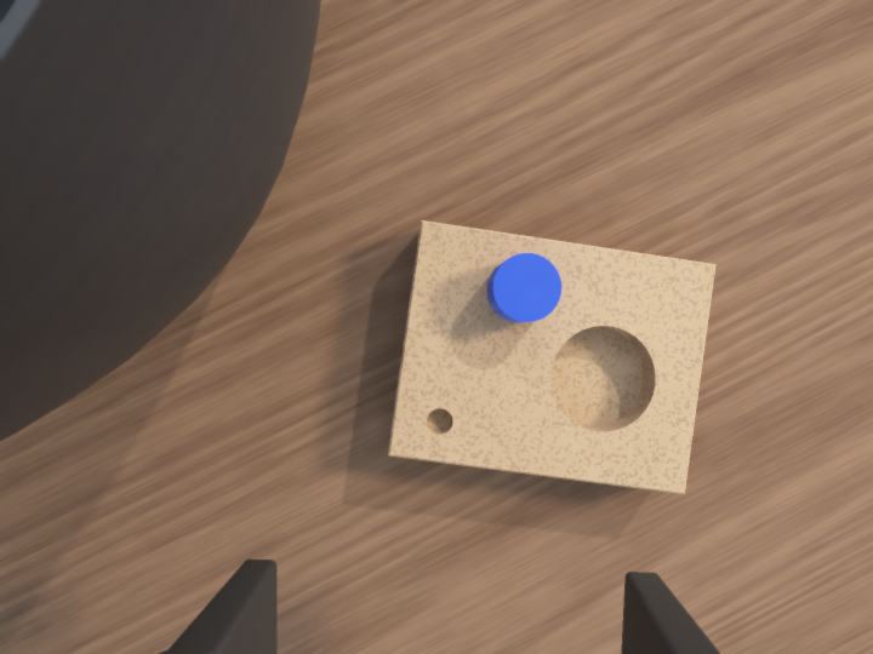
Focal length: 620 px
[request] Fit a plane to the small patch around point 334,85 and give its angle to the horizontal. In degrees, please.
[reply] 0
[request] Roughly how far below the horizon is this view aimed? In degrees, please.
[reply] 87
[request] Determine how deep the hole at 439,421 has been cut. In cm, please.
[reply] 0.4
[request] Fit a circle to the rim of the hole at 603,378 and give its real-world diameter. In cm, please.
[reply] 2.6
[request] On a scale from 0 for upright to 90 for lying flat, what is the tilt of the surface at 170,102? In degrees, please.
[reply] 1
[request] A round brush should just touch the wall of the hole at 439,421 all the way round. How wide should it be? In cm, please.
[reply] 0.6
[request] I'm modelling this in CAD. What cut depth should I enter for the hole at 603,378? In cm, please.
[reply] 0.8
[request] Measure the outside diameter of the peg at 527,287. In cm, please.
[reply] 1.5
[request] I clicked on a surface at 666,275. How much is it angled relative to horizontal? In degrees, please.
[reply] 0
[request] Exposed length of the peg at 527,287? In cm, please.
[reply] 1.1
